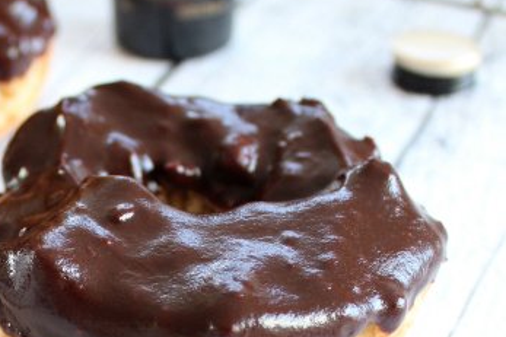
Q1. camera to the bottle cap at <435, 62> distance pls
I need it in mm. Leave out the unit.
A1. 442

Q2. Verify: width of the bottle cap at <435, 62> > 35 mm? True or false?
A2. false

